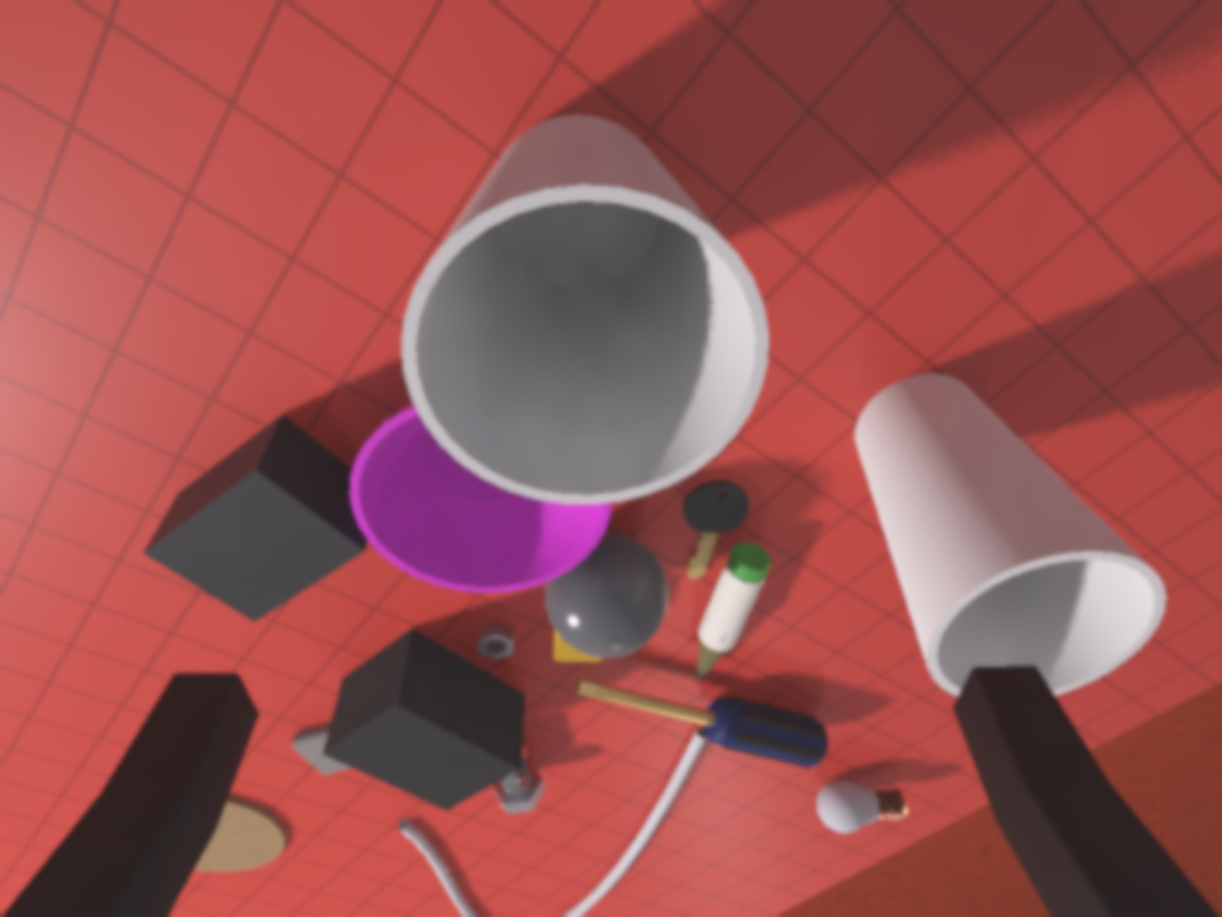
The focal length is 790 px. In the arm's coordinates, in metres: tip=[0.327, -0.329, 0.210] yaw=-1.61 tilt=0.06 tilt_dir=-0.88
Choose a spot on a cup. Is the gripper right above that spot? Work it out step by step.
Cup: pixel (583, 323)
Going straight down, the gripper lands at: (580, 222)
Gap right in the picture ≈ 0.000 m
Gap up in the picture ≈ -0.025 m
Picture right, in the arm's axes = (cos(yaw), sin(yaw)) = (cos(-1.61), sin(-1.61)) = (-0.039, -0.999)
Picture up, in the arm's axes = (-sin(yaw), cos(yaw)) = (0.999, -0.039)
Move = gap right × picture right + gap up × picture up = 0.000 × (-0.039, -0.999) + (-0.025) × (0.999, -0.039) = (-0.025, 0.001) m
New position = tip + move = (0.327, -0.329) + (-0.025, 0.001) = (0.302, -0.328) m
Distance to move = √((-0.025)² + 0.001²) = 0.025 m
Lined up (within 0.02 m)? 0.025 ≥ 0.02, so no
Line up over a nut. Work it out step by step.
Nut: pixel (495, 638)
Going straight down, the gripper lands at: (580, 222)
Gap right in the picture ≈ -0.045 m
Gap up in the picture ≈ -0.197 m
Picture right, in the arm's axes = (cos(yaw), sin(yaw)) = (cos(-1.61), sin(-1.61)) = (-0.039, -0.999)
Picture up, in the arm's axes = (-sin(yaw), cos(yaw)) = (0.999, -0.039)
Move = gap right × picture right + gap up × picture up = -0.045 × (-0.039, -0.999) + (-0.197) × (0.999, -0.039) = (-0.195, 0.053) m
New position = tip + move = (0.327, -0.329) + (-0.195, 0.053) = (0.132, -0.276) m
Distance to move = √((-0.195)² + 0.053²) = 0.202 m
Lined up already (within 0.02 m)? 0.202 ≥ 0.02, so no
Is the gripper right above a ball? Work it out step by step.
Ball: pixel (609, 598)
Going straight down, the gripper lands at: (580, 222)
Gap right in the picture ≈ 0.006 m
Gap up in the picture ≈ -0.133 m
Picture right, in the arm's axes = (cos(yaw), sin(yaw)) = (cos(-1.61), sin(-1.61)) = (-0.039, -0.999)
Picture up, in the arm's axes = (-sin(yaw), cos(yaw)) = (0.999, -0.039)
Move = gap right × picture right + gap up × picture up = 0.006 × (-0.039, -0.999) + (-0.133) × (0.999, -0.039) = (-0.133, -0.001) m
New position = tip + move = (0.327, -0.329) + (-0.133, -0.001) = (0.194, -0.330) m
Distance to move = √((-0.133)² + (-0.001)²) = 0.133 m
Lined up (within 0.02 m)? 0.133 ≥ 0.02, so no
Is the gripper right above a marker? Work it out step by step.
Marker: pixel (731, 602)
Going straight down, the gripper lands at: (580, 222)
Gap right in the picture ≈ 0.062 m
Gap up in the picture ≈ -0.169 m
Picture right, in the arm's axes = (cos(yaw), sin(yaw)) = (cos(-1.61), sin(-1.61)) = (-0.039, -0.999)
Picture up, in the arm's axes = (-sin(yaw), cos(yaw)) = (0.999, -0.039)
Move = gap right × picture right + gap up × picture up = 0.062 × (-0.039, -0.999) + (-0.169) × (0.999, -0.039) = (-0.171, -0.055) m
New position = tip + move = (0.327, -0.329) + (-0.171, -0.055) = (0.156, -0.384) m
Distance to move = √((-0.171)² + (-0.055)²) = 0.180 m
Lined up (within 0.02 m)? 0.180 ≥ 0.02, so no
